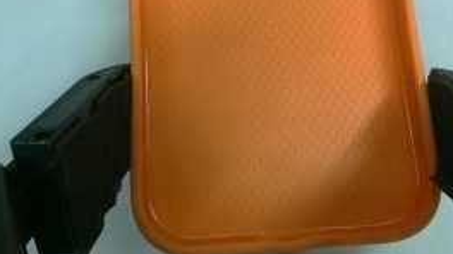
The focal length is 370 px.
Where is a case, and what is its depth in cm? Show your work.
Position in the image: (278, 57)
Endpoints: (132, 63), (421, 60)
Span in pixels = sqrt((421 - 132)^2 + (63 - 60)^2) = 289 px
Physical span: about 7.0 cm
Distance = focal length * physical span / span in pixels = 370 * 7.0 / 289 = 9.0 cm
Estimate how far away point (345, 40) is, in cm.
9.5
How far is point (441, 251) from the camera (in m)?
0.118
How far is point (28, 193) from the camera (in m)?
0.064
